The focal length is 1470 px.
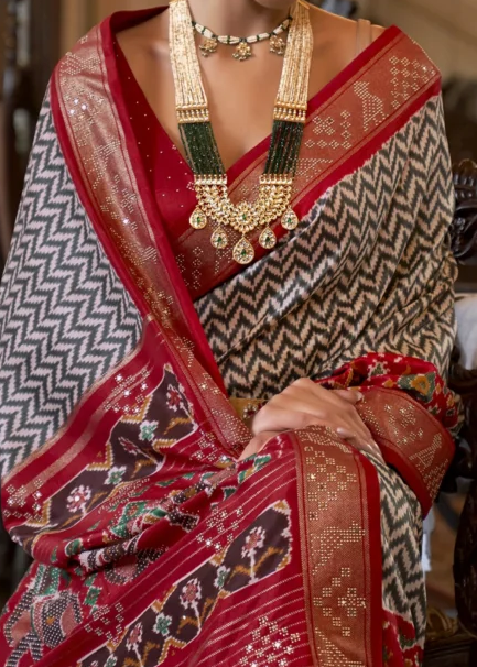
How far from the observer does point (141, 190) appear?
2086 millimetres

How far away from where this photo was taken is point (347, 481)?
1.70m

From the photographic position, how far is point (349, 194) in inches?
83.2

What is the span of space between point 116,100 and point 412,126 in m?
0.45

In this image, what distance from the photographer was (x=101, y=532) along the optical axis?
6.16 feet

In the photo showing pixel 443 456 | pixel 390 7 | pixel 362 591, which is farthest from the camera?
pixel 390 7

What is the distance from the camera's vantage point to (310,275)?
6.87 ft

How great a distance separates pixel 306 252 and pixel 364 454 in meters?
0.40

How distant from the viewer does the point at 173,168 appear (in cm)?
216

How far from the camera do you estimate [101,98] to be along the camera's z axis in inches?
85.5

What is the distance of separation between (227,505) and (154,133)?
67 centimetres

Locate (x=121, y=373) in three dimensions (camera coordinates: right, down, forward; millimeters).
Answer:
(-161, 55, 2029)

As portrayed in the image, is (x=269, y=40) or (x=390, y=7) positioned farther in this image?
(x=390, y=7)

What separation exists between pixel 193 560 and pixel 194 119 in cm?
73

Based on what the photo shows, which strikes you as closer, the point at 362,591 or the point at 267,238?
the point at 362,591

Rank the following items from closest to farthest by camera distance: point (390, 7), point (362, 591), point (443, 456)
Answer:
1. point (362, 591)
2. point (443, 456)
3. point (390, 7)

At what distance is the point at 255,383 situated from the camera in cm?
207

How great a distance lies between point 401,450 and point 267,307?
1.04 ft

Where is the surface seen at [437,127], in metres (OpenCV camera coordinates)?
(0.31, -0.32, 2.24)

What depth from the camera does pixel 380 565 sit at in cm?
170

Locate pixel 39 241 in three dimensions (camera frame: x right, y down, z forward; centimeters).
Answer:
(-29, -13, 215)

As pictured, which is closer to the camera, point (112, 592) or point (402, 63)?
point (112, 592)

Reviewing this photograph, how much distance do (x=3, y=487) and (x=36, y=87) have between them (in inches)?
91.6
